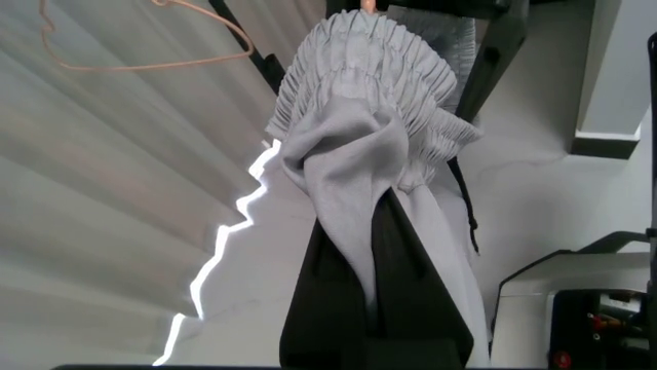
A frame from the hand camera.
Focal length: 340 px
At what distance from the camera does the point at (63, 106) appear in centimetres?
90.6 centimeters.
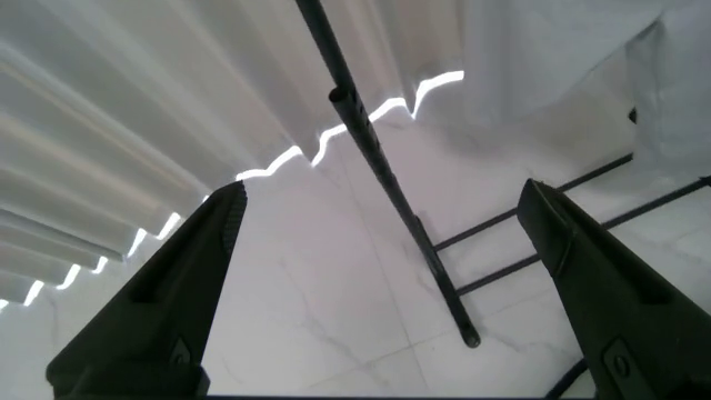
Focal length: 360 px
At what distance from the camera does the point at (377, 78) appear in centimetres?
124.6 centimeters.
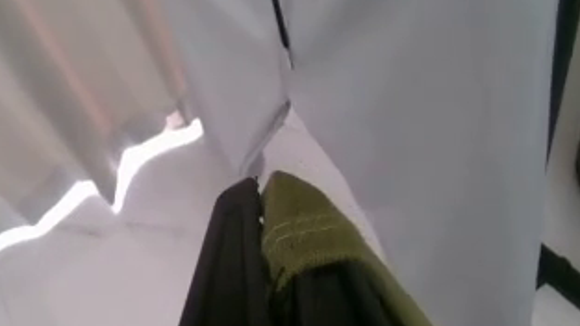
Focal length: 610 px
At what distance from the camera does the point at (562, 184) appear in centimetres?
112.7 centimeters.
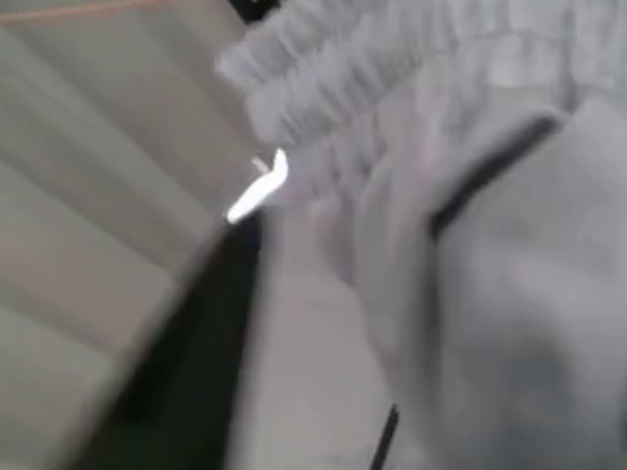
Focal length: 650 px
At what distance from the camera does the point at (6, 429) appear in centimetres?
120.5 centimeters.
